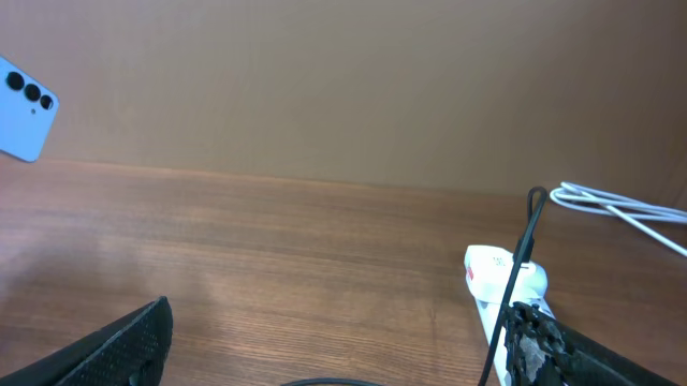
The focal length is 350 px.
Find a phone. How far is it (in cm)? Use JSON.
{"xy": [29, 103], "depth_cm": 29.4}
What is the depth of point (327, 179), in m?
0.65
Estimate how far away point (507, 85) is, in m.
0.54
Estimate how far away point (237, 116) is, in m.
0.61
